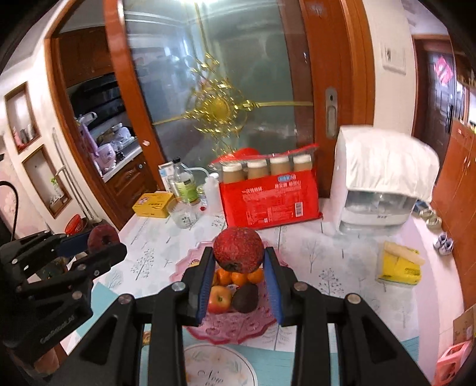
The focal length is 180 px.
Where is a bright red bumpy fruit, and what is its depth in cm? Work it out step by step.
Pixel: (238, 248)
Edges: (213, 246), (263, 253)
Apparent size = √((263 − 213)² + (253 − 246)²) = 50 px
Physical size ≈ 3.2 cm
Distance = focal length × physical size ÷ apparent size = 180 × 3.2 ÷ 50 = 11.5 cm
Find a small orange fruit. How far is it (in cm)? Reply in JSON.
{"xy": [256, 276], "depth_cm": 39.1}
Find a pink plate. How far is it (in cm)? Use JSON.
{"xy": [230, 327], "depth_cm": 32.0}
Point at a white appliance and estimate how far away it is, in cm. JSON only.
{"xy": [382, 169], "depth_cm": 29.8}
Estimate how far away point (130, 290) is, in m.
0.45
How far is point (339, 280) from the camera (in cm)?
37.8
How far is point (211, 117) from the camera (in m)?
0.57
